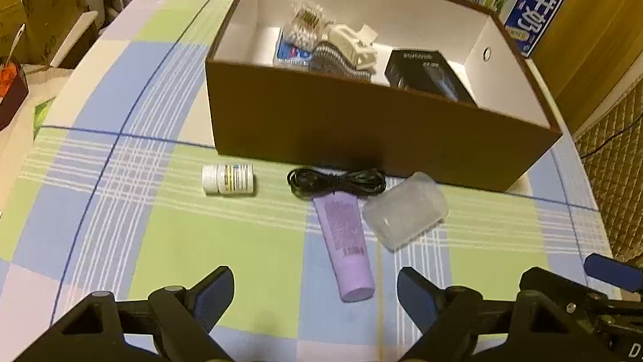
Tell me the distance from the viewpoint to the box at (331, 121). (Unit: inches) 11.0 inches.
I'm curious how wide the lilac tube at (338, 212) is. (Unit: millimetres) 32 millimetres or so.
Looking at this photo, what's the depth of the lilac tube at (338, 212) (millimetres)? It's 305 millimetres away.
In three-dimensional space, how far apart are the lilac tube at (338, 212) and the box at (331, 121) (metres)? 0.083 metres
